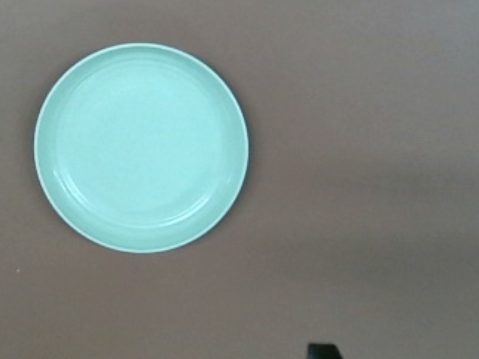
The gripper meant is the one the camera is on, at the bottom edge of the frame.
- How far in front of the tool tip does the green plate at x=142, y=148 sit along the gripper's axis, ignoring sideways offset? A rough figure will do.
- 39 cm
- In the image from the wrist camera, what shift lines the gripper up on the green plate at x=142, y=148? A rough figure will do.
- Left by 2 cm and up by 1 cm
